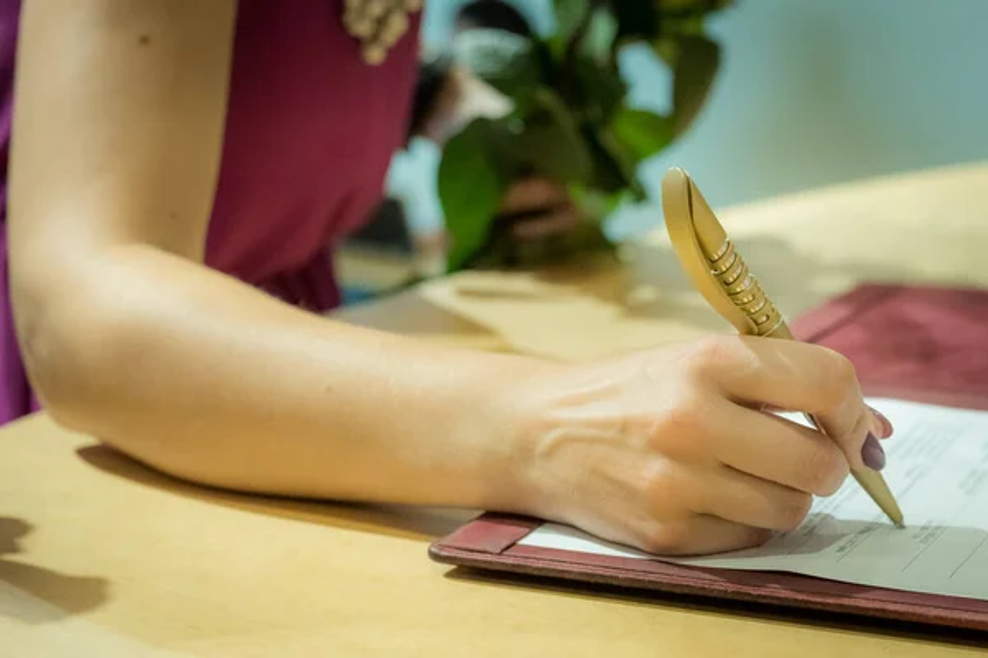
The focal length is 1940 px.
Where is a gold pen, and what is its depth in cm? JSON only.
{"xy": [735, 290], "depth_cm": 64.0}
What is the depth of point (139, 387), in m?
0.749
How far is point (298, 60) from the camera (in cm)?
95.4
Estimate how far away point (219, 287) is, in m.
0.766
